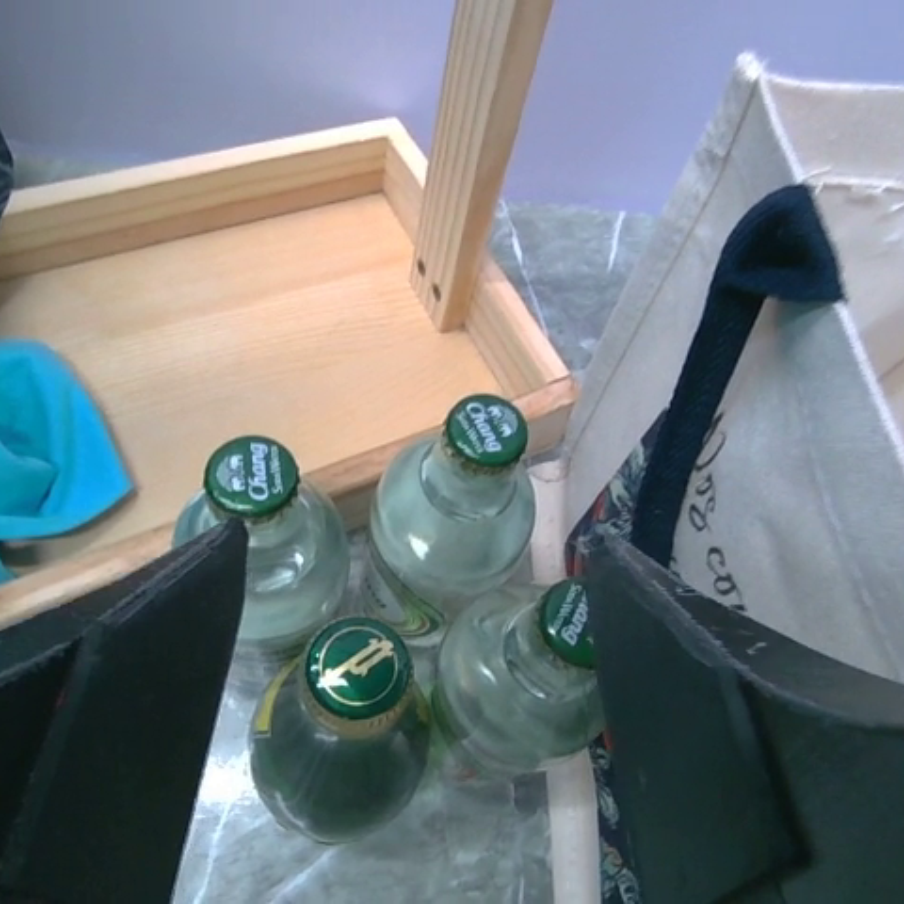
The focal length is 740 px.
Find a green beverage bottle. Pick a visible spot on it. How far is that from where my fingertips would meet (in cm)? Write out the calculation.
Where the fingertips would meet: at (414, 544), depth ≈ 14.9 cm
Green beverage bottle: at (515, 692), depth ≈ 23.6 cm
Ahead = object depth - fingertip depth = 23.6 - 14.9 = 8.7 cm
Right of the fingertips ≈ 2.9 cm
Down from the fingertips ≈ 5.8 cm
Straight-line distance = sqrt(ahead^2 + right^2 + down^2) = sqrt(8.7^2 + 2.9^2 + 5.8^2) = 10.9 cm
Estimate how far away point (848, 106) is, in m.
0.210
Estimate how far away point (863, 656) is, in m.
0.152
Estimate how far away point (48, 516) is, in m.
0.345
